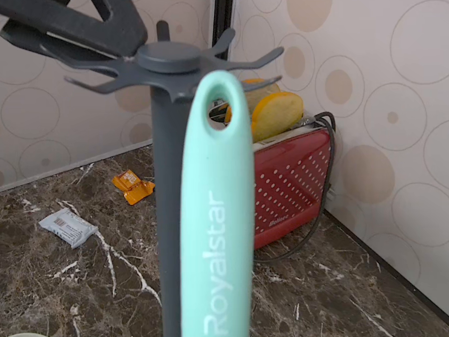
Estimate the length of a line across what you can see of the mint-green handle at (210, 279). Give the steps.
Physical size: about 1.9 cm
Edge pixels: (180, 279), (251, 279)
Size in the image = 251 - 180 = 71 px
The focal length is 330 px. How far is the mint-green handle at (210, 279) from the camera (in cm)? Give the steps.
Depth = focal length * physical size / size in the image = 330 * 1.9 / 71 = 8.8 cm
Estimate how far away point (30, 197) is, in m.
0.629
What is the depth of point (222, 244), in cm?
8.8
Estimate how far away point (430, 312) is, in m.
0.531
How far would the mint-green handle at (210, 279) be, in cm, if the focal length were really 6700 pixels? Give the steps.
Depth = focal length * physical size / size in the image = 6700 * 1.9 / 71 = 179.3 cm
